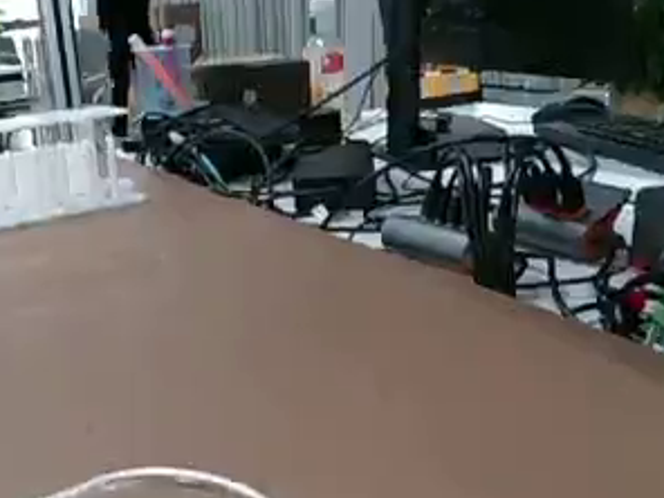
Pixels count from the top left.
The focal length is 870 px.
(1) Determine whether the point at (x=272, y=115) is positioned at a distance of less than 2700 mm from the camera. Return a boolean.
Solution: true
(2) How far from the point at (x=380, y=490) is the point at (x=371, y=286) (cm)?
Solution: about 26.8 cm
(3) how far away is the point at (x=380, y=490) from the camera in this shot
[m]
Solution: about 0.366 m
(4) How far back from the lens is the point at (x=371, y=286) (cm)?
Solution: about 62.4 cm
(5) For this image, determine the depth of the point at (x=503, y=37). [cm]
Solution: about 106.7 cm
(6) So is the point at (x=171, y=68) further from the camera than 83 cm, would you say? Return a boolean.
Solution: true
